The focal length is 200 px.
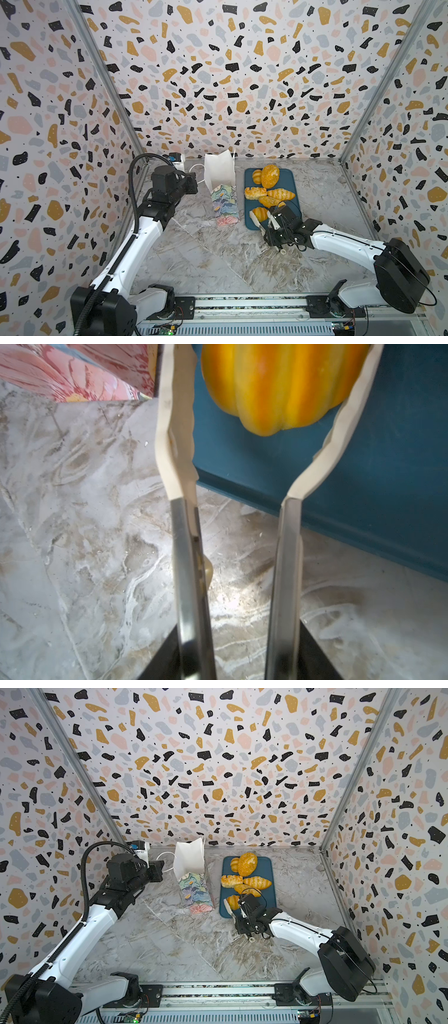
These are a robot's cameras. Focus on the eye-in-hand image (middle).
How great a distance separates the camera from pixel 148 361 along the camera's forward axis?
6.02 inches

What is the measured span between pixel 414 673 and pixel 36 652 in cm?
32.7

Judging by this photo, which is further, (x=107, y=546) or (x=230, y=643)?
(x=107, y=546)

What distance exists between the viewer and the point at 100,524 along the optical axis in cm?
18.8

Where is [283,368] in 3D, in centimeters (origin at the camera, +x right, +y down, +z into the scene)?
(2.6, -6.0, 8.6)

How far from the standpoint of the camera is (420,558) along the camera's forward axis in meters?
0.105

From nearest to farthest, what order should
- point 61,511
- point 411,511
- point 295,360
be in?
1. point 295,360
2. point 411,511
3. point 61,511

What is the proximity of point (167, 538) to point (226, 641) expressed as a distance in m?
0.087

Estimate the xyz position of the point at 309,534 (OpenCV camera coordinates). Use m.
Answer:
(0.058, 0.014, 0.130)

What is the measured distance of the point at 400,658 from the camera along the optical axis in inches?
4.48

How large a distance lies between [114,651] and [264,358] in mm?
236

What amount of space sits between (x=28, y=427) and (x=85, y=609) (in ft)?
0.582

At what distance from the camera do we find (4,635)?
236mm

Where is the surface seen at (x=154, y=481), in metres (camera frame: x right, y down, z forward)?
(-0.056, -0.023, 0.168)

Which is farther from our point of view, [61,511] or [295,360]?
[61,511]

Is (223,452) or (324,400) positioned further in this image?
(223,452)

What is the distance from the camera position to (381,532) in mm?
111

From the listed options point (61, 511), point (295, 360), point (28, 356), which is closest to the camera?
point (295, 360)

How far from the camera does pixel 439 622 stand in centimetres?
10.7

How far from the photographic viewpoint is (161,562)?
0.168 m

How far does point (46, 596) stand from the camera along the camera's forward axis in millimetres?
213

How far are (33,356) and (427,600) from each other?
11.67 inches
